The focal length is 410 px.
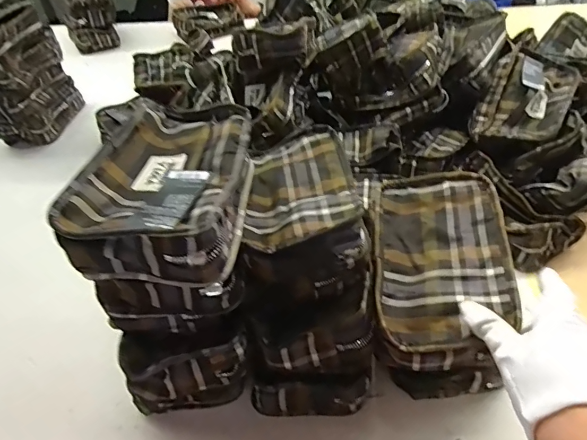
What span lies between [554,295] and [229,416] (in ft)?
1.09

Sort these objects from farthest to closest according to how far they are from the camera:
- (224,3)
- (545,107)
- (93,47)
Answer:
(224,3) → (93,47) → (545,107)

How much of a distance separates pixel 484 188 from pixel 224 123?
0.28 meters

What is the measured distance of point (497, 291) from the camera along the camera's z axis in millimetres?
364

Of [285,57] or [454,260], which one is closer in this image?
[454,260]

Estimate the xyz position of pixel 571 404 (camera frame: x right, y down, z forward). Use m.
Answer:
(0.164, 0.109, 0.243)

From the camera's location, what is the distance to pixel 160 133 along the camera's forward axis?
0.40 metres

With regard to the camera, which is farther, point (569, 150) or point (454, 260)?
point (569, 150)

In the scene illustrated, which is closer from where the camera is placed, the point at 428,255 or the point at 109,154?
the point at 109,154

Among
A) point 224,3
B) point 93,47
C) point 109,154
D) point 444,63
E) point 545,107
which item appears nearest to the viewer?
point 109,154

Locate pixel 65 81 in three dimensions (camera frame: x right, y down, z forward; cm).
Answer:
(-48.5, -29.5, 87.5)

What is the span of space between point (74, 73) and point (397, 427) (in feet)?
3.72

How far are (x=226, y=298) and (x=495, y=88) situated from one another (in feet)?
1.91

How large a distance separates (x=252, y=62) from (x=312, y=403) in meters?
0.49

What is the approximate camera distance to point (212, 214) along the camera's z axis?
0.29 meters

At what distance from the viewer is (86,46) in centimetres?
112.8

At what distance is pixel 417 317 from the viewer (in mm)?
376

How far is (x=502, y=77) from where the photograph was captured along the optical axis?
67.9 centimetres

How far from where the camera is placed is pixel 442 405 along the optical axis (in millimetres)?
438

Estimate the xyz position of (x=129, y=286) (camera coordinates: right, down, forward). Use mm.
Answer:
(-132, 53, 333)

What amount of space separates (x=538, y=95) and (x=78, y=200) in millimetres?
674

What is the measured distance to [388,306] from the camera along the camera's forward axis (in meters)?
0.39

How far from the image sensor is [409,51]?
2.117ft
